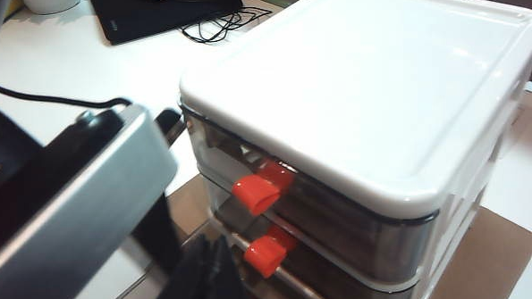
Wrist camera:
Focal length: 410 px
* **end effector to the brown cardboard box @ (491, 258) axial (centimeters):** 12
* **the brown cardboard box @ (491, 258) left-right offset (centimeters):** right 17
